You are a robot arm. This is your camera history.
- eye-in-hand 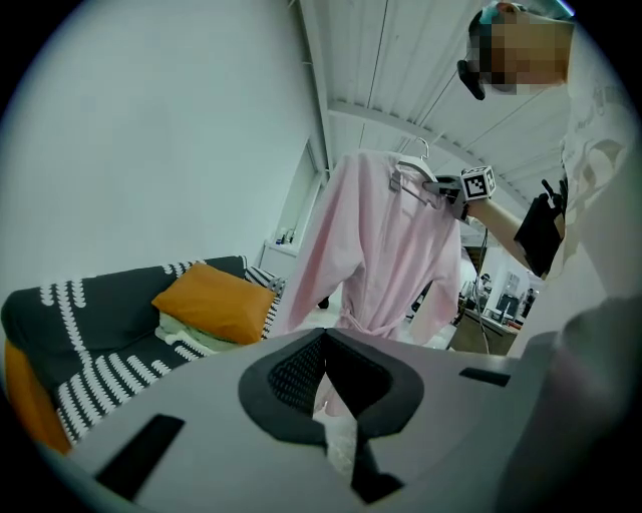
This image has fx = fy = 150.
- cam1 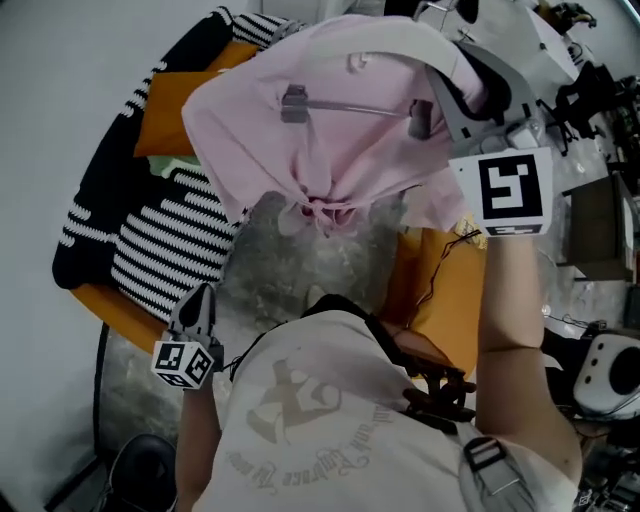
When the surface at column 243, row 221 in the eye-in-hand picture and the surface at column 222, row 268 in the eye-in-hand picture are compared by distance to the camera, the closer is the surface at column 222, row 268 in the eye-in-hand picture.
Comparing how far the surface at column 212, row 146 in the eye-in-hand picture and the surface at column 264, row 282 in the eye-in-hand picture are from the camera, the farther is the surface at column 264, row 282 in the eye-in-hand picture.
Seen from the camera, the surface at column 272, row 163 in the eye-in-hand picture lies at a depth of 128.9 cm.
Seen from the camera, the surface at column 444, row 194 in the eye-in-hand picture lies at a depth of 34.9 cm.
